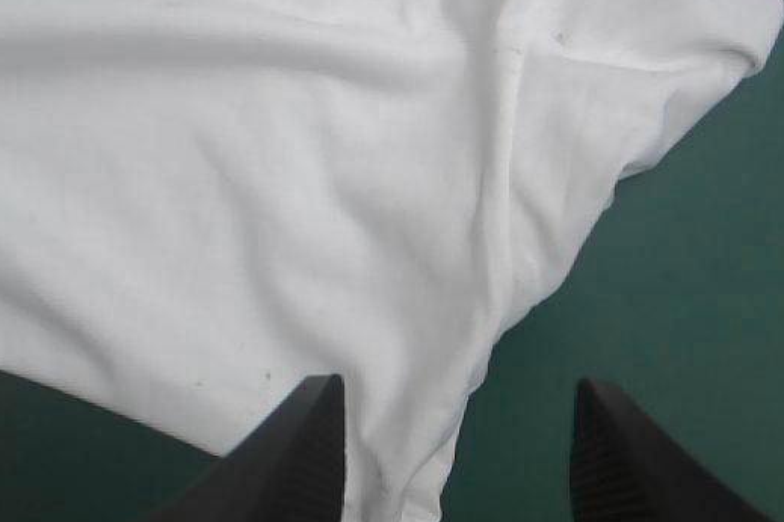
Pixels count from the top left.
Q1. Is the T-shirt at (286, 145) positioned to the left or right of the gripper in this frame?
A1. Left!

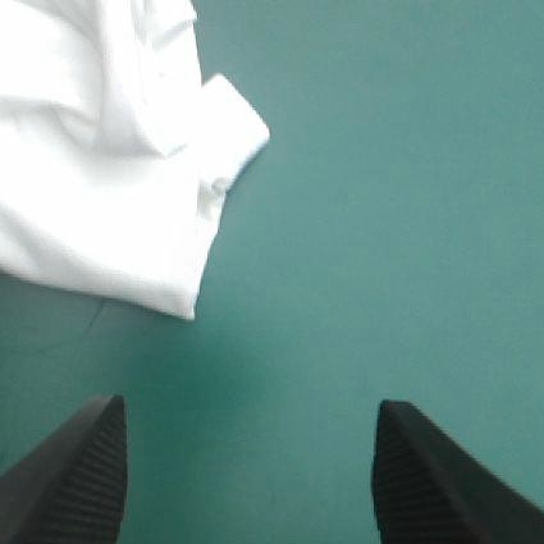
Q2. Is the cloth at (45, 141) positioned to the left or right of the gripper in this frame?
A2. Left!

